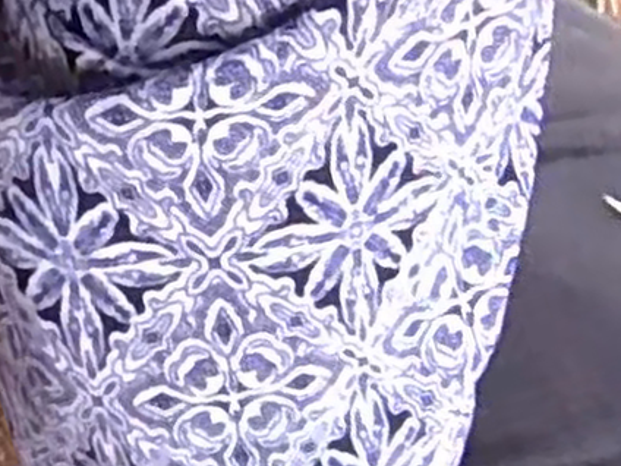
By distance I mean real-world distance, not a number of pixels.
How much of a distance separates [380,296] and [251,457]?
0.120 ft

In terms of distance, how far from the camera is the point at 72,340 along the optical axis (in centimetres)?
18.7

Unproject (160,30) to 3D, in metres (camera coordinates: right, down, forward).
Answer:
(-0.022, -0.030, 0.169)

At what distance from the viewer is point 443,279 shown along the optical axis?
20.2 centimetres

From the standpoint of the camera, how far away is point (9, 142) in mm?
174

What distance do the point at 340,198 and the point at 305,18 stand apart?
1.24 inches

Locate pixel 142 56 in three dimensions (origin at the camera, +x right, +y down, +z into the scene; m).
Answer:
(-0.025, -0.026, 0.171)

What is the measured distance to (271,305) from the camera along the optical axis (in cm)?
18.3

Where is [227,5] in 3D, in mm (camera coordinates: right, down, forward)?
(-12, -33, 165)

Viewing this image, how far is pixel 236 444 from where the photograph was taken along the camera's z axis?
19.5 centimetres

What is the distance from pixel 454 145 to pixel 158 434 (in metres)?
0.070

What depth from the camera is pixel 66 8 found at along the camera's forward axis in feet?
0.577

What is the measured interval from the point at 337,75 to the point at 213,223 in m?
0.030

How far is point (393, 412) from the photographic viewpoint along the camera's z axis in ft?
0.660

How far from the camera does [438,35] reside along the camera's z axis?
17.5 centimetres

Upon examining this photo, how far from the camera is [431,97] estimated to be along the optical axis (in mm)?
180
